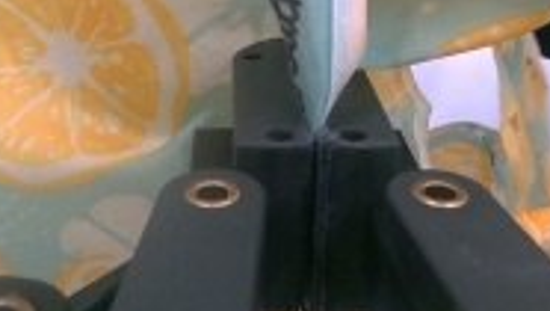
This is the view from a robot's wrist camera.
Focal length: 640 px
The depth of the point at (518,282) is 64mm.
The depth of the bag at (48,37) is 144mm.
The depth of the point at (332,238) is 90mm.
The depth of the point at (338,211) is 89mm.
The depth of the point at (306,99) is 99mm.
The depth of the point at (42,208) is 150mm.
